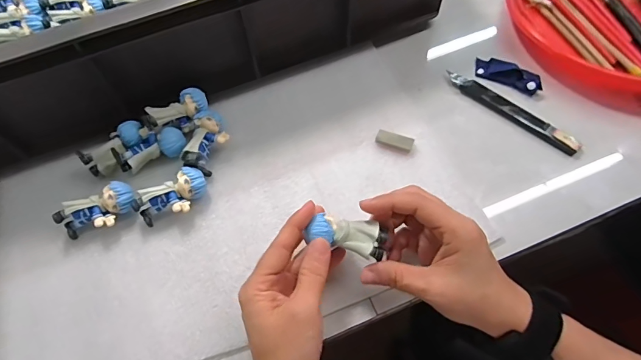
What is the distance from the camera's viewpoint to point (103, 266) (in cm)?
34.2

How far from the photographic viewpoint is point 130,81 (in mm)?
358

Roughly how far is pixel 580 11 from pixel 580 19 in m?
0.012

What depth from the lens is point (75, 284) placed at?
13.25 inches

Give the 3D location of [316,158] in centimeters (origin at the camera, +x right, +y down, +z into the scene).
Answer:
(-0.4, -2.1, 38.7)

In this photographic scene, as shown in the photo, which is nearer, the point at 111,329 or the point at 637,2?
the point at 111,329

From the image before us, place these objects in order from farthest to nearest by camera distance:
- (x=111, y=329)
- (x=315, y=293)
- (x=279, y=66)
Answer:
(x=279, y=66) → (x=111, y=329) → (x=315, y=293)

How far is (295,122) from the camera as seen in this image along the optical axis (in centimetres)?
40.6

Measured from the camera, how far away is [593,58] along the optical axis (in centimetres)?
42.4

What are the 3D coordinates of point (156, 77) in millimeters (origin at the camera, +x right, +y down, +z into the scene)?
(-154, -97, 372)

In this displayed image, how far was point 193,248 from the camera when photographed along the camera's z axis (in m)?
0.348

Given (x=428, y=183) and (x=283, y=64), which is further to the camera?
(x=283, y=64)

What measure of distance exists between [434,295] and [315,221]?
98mm

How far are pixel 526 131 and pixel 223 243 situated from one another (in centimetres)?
30.3

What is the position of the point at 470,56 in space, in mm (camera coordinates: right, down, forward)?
(164, -136, 445)

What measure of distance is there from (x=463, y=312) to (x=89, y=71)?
0.347 meters

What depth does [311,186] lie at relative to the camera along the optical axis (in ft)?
1.226

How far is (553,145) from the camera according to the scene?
0.383 metres

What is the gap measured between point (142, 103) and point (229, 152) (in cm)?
9.3

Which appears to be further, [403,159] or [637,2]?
[637,2]

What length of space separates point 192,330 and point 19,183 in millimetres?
233

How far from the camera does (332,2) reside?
383 mm

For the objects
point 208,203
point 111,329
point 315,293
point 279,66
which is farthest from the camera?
point 279,66
